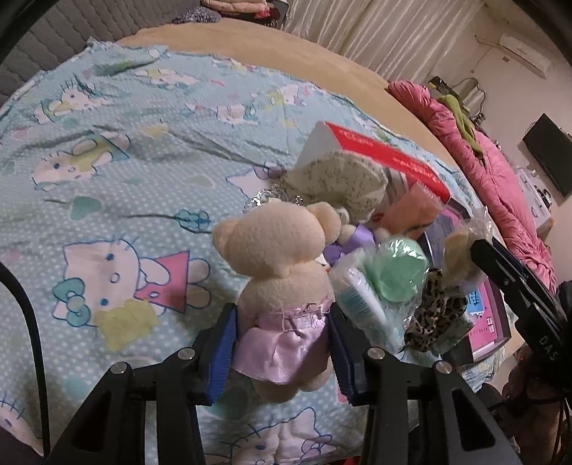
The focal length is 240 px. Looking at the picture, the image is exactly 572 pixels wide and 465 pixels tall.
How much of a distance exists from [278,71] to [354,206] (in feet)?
1.523

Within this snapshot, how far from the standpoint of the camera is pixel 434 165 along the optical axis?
56.4 centimetres

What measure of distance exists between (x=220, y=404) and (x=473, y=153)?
4.214 feet

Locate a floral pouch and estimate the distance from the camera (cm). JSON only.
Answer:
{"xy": [342, 183], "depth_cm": 18.2}

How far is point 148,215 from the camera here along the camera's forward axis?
0.159 metres

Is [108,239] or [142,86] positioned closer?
[108,239]

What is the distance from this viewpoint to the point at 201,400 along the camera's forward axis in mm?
56

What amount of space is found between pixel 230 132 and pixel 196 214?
0.140 metres

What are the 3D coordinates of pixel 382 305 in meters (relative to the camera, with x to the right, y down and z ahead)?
(0.063, 0.047, 0.138)

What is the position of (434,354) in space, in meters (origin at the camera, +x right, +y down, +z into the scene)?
(0.166, 0.131, 0.196)

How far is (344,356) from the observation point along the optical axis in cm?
7.4

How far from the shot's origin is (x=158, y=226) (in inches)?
6.22

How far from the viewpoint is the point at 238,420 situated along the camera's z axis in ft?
0.351

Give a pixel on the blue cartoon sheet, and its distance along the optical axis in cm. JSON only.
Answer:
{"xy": [132, 172], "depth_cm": 18.1}

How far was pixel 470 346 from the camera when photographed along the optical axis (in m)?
0.179

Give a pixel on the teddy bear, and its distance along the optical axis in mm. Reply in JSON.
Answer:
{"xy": [281, 287], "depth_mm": 97}

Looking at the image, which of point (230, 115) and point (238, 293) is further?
point (230, 115)

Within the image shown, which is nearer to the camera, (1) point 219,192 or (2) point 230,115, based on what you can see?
(1) point 219,192

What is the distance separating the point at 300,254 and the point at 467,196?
72.2 cm

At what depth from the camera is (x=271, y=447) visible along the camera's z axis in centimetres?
10.7
